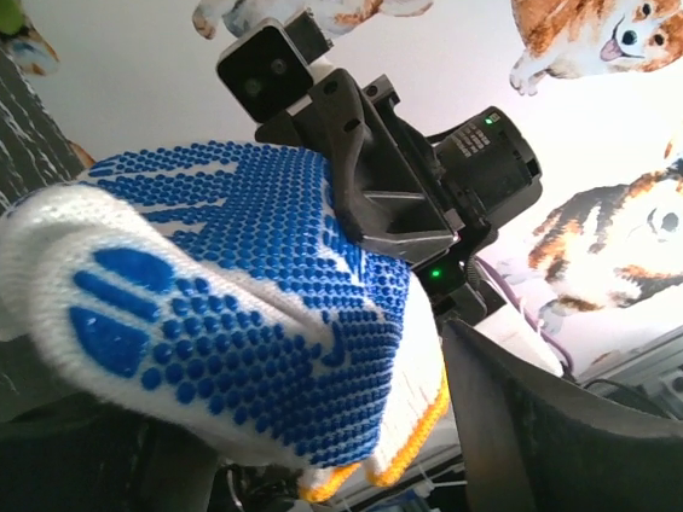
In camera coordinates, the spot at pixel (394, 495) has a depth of 83.4 cm.
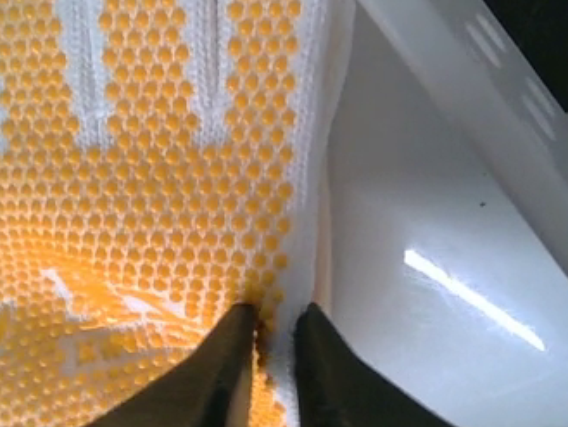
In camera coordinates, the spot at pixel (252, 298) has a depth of 14.2 cm.
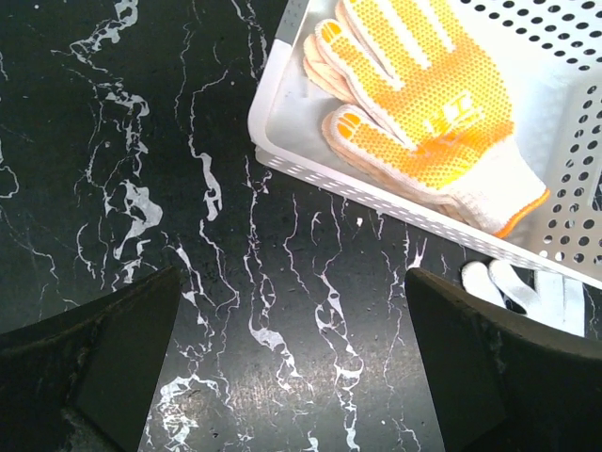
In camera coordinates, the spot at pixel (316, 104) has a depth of 30.1 cm.
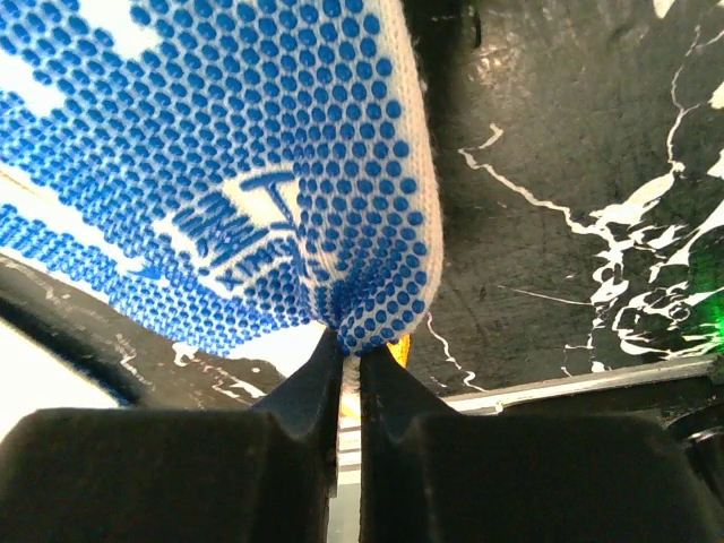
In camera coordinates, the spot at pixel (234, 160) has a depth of 10.4 cm.
